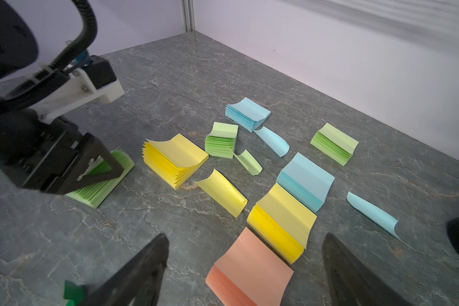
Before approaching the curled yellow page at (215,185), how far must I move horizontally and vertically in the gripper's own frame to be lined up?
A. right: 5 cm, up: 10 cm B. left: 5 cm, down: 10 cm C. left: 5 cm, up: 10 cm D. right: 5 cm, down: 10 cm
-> B. left: 5 cm, down: 10 cm
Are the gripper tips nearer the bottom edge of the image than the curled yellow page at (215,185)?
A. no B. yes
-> B. yes
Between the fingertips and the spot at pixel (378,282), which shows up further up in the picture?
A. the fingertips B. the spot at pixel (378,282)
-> A. the fingertips
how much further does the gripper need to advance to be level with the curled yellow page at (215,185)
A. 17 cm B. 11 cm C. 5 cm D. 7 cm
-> A. 17 cm
